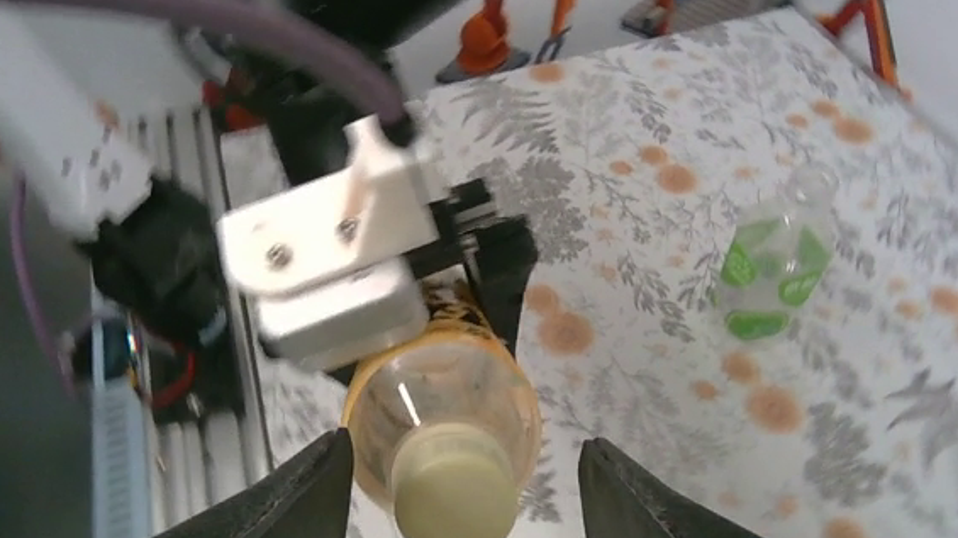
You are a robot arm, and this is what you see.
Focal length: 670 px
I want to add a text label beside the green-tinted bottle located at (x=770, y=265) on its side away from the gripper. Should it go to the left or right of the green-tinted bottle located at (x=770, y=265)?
right
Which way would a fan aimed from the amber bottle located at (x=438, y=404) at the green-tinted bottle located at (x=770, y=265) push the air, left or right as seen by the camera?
right
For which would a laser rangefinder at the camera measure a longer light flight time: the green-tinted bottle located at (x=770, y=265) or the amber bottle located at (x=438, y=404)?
the green-tinted bottle
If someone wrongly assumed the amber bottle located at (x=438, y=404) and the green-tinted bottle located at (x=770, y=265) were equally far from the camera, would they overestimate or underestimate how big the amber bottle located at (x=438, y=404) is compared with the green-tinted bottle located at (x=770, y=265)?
overestimate
